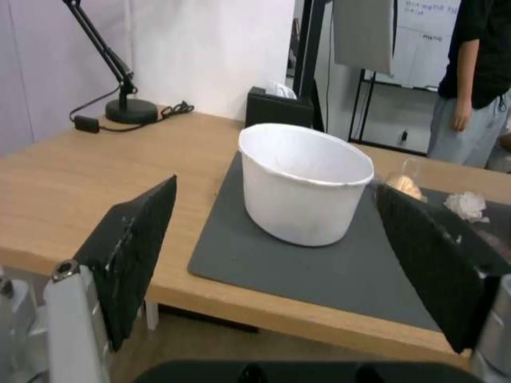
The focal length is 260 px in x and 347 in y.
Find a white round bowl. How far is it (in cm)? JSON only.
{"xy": [306, 166], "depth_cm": 54.2}
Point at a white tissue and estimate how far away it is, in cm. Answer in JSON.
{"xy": [469, 204], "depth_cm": 52.5}
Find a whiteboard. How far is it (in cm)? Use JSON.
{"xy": [426, 22], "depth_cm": 251.2}
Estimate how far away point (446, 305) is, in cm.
8.4
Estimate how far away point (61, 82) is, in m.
0.92
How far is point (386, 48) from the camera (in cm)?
166.8
